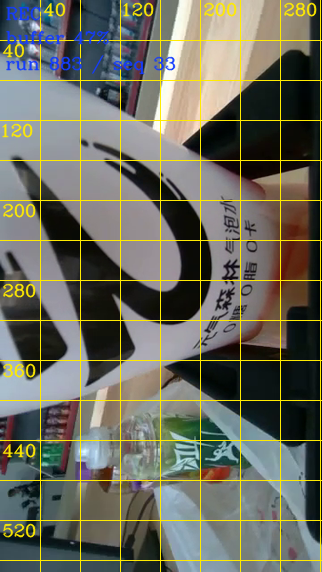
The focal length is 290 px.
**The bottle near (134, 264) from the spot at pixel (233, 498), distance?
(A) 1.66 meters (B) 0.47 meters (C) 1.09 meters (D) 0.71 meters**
(B) 0.47 meters

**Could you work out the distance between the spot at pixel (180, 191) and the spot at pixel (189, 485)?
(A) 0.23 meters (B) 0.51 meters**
(B) 0.51 meters

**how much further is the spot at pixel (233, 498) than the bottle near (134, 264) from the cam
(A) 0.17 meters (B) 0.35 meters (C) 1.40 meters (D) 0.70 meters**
(B) 0.35 meters

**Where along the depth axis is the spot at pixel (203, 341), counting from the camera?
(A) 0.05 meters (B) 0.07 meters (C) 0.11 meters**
(B) 0.07 meters

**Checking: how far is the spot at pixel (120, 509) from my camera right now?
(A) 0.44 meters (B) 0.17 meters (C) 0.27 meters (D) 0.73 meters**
(D) 0.73 meters

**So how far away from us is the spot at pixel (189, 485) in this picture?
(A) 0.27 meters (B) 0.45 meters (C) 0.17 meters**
(B) 0.45 meters

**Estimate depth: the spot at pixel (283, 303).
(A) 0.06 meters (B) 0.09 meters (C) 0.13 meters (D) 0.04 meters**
(B) 0.09 meters

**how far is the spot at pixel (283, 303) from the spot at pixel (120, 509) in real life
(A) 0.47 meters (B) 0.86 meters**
(B) 0.86 meters

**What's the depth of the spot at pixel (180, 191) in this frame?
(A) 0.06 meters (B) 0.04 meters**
(A) 0.06 meters

